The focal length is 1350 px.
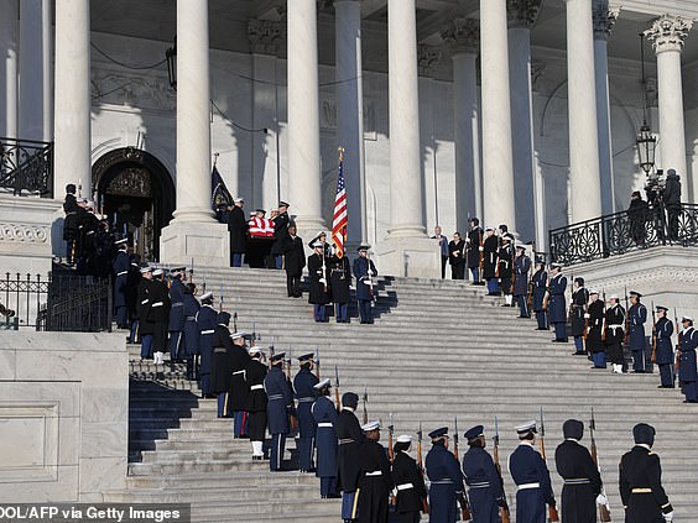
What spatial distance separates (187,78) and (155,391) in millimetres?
10818

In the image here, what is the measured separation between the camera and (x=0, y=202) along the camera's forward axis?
23.6 m

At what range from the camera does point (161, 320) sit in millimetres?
21451

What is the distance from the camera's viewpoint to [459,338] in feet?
84.9

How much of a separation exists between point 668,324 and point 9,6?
52.5 feet

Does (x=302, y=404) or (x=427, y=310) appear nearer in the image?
(x=302, y=404)

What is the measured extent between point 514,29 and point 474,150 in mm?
3771

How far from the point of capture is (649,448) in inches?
567

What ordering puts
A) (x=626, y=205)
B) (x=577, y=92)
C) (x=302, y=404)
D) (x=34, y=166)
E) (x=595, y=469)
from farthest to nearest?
(x=626, y=205) → (x=577, y=92) → (x=34, y=166) → (x=302, y=404) → (x=595, y=469)

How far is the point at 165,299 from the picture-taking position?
71.1ft

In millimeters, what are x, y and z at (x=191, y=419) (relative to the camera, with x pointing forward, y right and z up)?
(19229, -2239, -2248)

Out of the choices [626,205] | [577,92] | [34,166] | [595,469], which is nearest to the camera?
[595,469]

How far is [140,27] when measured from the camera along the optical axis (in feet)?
121

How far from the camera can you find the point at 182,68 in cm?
2916

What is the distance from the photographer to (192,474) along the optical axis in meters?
17.4

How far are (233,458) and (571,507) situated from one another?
5.63 meters

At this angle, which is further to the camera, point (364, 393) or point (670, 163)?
point (670, 163)

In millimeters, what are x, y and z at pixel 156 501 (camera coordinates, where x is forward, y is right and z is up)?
(16386, -2327, -2903)

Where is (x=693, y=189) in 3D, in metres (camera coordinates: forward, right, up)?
(45.95, 11.71, 2.44)

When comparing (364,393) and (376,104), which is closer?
(364,393)

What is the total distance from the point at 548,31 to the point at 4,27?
59.2 feet

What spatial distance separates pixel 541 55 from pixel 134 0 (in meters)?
13.7

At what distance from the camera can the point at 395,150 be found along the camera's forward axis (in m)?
32.0
